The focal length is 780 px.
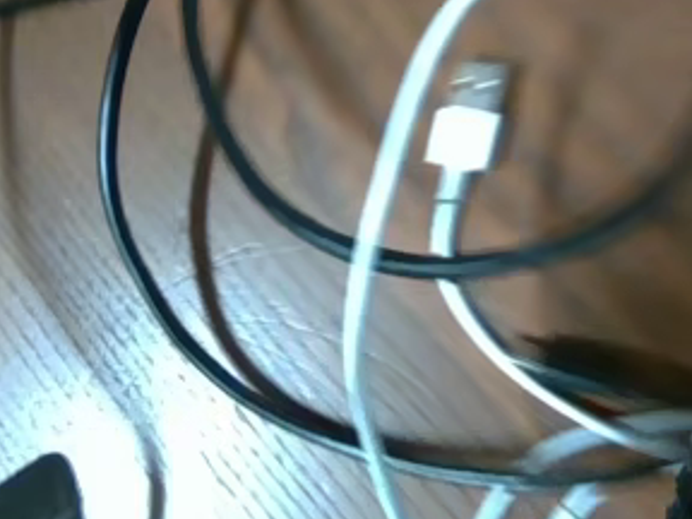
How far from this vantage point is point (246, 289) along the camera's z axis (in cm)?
20.6

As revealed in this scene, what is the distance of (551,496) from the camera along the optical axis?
0.186 metres

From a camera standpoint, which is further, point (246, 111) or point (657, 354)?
point (246, 111)

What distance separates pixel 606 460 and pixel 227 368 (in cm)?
9.7

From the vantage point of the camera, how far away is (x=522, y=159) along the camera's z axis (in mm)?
189

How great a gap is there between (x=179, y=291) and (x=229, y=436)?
0.040 meters

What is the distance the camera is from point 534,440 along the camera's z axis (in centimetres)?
18.8

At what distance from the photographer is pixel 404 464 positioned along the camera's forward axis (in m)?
0.195

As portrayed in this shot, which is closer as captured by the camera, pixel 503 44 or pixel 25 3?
pixel 503 44

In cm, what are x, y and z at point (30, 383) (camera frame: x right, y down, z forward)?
(-8.9, 3.5, 22.1)

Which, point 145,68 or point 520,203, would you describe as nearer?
point 520,203

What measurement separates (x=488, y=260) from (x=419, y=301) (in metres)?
0.020

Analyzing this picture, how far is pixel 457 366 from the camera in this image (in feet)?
0.631

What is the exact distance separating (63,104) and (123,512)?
114 millimetres

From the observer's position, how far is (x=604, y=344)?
0.184 meters

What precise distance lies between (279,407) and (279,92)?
0.082 meters

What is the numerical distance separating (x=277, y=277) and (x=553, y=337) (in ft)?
0.233

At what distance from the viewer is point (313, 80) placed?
20.2 centimetres

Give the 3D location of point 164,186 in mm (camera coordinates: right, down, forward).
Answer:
(-49, -20, 212)

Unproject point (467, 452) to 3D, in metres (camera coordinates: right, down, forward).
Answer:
(0.030, 0.047, 0.191)

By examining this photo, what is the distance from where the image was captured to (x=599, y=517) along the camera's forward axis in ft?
0.603
